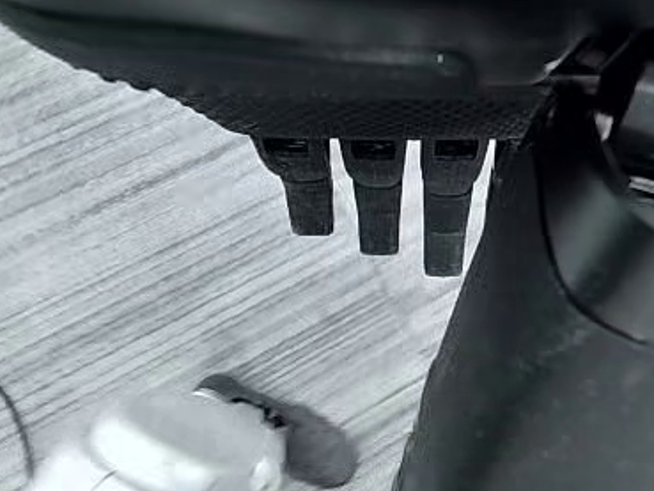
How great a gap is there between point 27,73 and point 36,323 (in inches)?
9.08

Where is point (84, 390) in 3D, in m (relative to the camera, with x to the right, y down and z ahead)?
(-0.217, 0.133, 0.551)

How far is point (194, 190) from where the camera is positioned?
55.5cm

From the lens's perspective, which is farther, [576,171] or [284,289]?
[284,289]

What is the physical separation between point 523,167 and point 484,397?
4.0 centimetres

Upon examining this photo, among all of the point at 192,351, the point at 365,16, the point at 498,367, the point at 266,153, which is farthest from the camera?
the point at 192,351

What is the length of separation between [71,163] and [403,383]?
38.1 cm

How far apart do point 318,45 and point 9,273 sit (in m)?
0.57

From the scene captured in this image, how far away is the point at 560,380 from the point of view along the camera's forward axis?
6.7 cm

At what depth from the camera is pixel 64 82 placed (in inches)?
21.81

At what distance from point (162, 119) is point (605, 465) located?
0.54m

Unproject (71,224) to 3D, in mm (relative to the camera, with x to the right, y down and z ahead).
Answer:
(-232, -21, 555)

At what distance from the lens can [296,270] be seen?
21.79 inches

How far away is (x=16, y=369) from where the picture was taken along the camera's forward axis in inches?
21.82

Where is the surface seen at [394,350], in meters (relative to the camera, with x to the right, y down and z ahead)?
(0.070, 0.107, 0.552)

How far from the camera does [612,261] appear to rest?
0.06m

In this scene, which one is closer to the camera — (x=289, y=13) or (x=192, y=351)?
(x=289, y=13)

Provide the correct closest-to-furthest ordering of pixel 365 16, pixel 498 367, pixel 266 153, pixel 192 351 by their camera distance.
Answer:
pixel 365 16 → pixel 498 367 → pixel 266 153 → pixel 192 351

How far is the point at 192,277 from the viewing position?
55.4cm

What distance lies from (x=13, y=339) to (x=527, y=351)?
57.7 centimetres

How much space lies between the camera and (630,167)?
0.06 m

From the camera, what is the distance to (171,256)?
1.818ft

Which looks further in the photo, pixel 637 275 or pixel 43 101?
pixel 43 101
